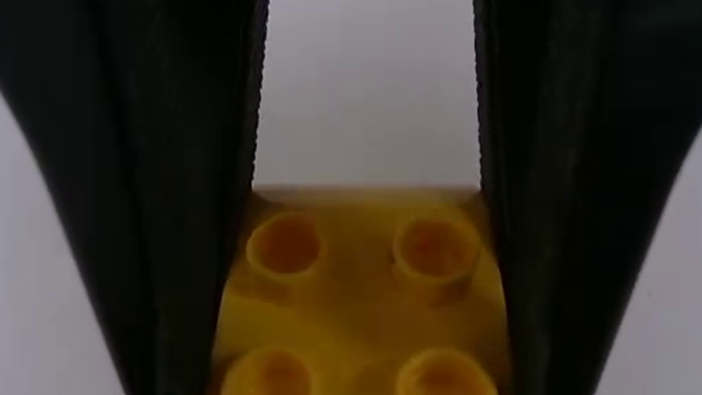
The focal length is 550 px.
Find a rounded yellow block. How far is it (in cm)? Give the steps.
Pixel: (434, 250)
Opposite edges: (391, 246), (472, 273)
Size in the image = sqrt((472 - 391)**2 + (273 - 246)**2) = 85 px
Physical size ~ 1.0 cm
Depth = focal length * physical size / size in the image = 550 * 1.0 / 85 = 6.5 cm
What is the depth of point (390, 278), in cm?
6.9
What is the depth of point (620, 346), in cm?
11.8
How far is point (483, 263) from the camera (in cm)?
7.0
